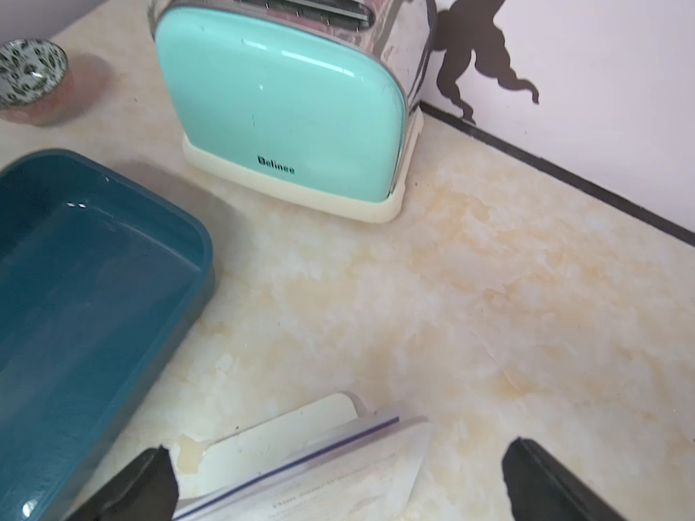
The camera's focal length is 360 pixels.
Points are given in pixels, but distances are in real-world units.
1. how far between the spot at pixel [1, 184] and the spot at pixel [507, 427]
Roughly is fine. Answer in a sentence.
In the real scene, the spot at pixel [1, 184] and the spot at pixel [507, 427] are separated by 22 inches, point to point.
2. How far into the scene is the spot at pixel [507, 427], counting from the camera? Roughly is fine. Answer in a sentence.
From the lens, the spot at pixel [507, 427] is about 14 inches away.
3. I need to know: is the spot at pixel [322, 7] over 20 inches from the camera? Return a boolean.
false
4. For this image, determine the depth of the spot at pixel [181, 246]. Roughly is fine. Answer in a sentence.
Looking through the camera, the spot at pixel [181, 246] is about 16 inches away.
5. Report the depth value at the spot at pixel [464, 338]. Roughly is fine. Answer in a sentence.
The spot at pixel [464, 338] appears at a camera distance of 15 inches.
